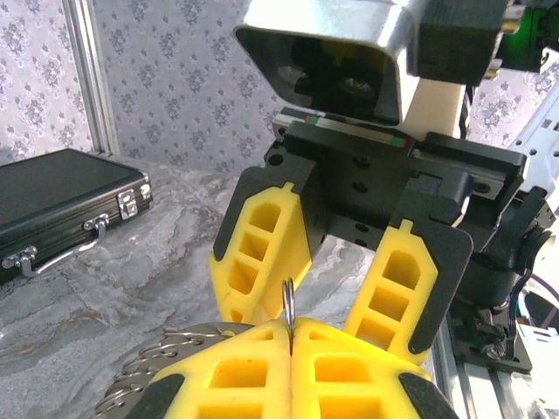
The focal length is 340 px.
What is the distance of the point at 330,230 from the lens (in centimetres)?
17.5

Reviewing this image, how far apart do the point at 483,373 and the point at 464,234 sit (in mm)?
298

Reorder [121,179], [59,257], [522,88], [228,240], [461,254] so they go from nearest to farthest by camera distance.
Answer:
[461,254] < [228,240] < [59,257] < [121,179] < [522,88]

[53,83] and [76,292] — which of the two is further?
[53,83]

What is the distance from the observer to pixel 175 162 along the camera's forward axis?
2.696 ft

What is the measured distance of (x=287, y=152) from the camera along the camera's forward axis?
0.472 feet

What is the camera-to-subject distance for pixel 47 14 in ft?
2.15

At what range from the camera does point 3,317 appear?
13.71 inches

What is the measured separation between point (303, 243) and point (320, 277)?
0.976 ft

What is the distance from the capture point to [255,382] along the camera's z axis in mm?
72

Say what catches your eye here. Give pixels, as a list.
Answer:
- keyring [287,301]

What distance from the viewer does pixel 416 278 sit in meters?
0.11

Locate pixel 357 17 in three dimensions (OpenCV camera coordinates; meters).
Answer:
(0.015, -0.040, 0.070)

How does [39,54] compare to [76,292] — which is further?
[39,54]

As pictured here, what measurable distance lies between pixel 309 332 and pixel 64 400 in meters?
0.30

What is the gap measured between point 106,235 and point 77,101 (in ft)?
1.42

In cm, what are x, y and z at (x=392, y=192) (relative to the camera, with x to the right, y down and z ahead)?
(4.3, -0.7, 13.4)

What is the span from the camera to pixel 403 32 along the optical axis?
2.72 inches
